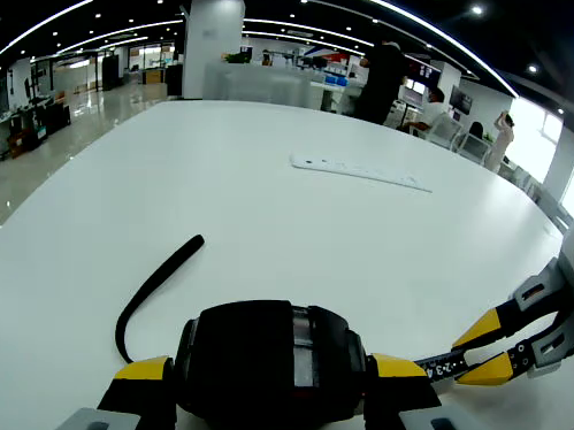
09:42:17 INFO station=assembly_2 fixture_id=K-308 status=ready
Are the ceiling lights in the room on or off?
On
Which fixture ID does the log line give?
The fixture ID is K-308.
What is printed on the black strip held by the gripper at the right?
White numbers
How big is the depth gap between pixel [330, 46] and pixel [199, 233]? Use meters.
4.97 meters
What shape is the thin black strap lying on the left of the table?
Long, narrow and curved
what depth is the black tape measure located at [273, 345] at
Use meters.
0.07 meters
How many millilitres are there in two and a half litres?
There are 2,500 millilitres in two and a half litres.
